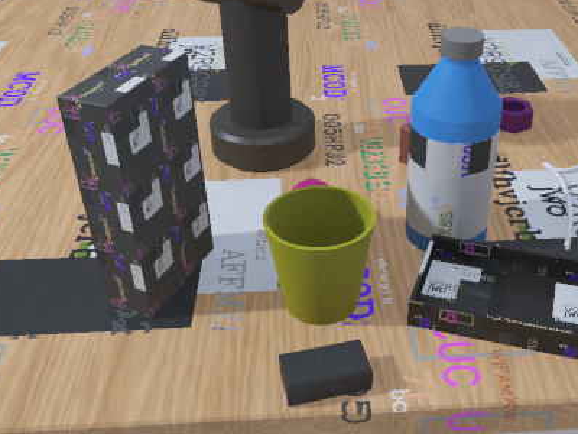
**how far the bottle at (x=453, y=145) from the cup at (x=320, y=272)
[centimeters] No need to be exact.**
The 3D distance between the bottle at (x=453, y=145) and the cup at (x=320, y=272) comes to 13 cm.

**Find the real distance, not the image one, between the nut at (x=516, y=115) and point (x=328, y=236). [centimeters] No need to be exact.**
Straight-line distance, the nut at (x=516, y=115) to point (x=328, y=236): 29 cm.

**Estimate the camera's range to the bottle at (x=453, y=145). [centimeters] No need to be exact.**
The bottle at (x=453, y=145) is at a depth of 51 cm.

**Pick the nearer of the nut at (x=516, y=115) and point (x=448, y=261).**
Looking at the nut at (x=516, y=115) and point (x=448, y=261), the camera sits closer to point (x=448, y=261).

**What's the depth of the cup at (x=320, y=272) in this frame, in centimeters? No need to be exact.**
From the viewpoint of this photo, the cup at (x=320, y=272) is 48 cm away.

